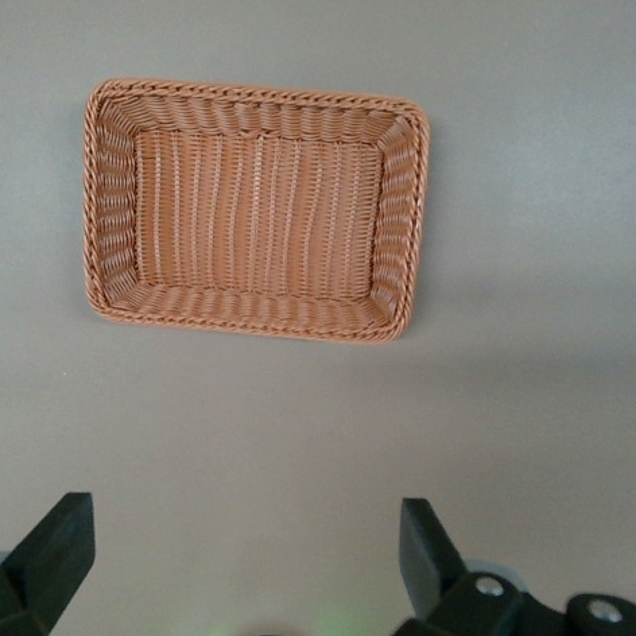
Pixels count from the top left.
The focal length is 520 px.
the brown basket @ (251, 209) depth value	58.6 centimeters.
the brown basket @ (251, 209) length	34.4 centimeters.
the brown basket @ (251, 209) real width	24.3 centimeters.
